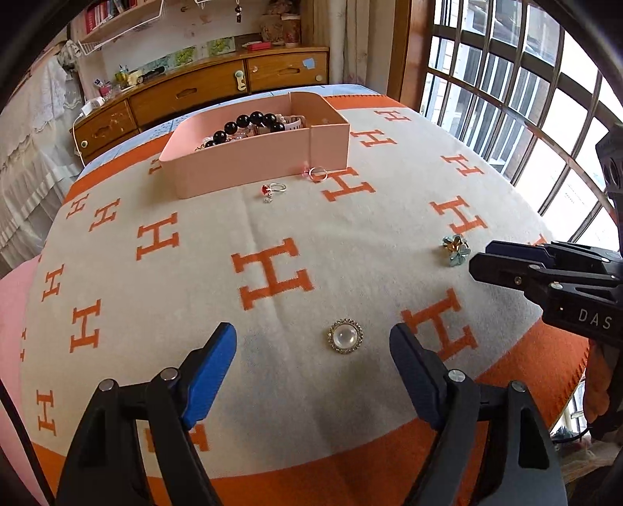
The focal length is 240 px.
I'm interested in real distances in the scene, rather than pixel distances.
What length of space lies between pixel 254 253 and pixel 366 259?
0.254 feet

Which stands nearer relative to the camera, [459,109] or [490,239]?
[490,239]

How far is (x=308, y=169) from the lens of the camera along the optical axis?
0.700 feet

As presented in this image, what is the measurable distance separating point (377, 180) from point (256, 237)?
12.5 centimetres

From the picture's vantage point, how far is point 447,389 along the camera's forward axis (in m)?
0.06

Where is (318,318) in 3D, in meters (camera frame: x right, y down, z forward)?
(0.005, 0.032, 0.137)

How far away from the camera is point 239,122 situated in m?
0.21

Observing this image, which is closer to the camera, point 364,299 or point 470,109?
point 364,299

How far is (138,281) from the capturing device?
15.3 cm

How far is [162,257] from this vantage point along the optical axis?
0.543 ft

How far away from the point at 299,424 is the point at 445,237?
0.510 ft

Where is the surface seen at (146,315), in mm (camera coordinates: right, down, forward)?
(-115, 36, 138)

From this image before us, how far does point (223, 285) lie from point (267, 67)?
952 mm

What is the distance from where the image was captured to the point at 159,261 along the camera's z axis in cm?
16.4

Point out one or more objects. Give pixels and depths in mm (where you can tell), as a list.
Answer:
- barred window (525,97)
- pink tray (249,164): 194 mm
- round pearl brooch (345,336): 130 mm

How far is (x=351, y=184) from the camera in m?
0.21

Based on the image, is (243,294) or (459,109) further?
(459,109)

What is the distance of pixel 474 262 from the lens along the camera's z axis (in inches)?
5.16
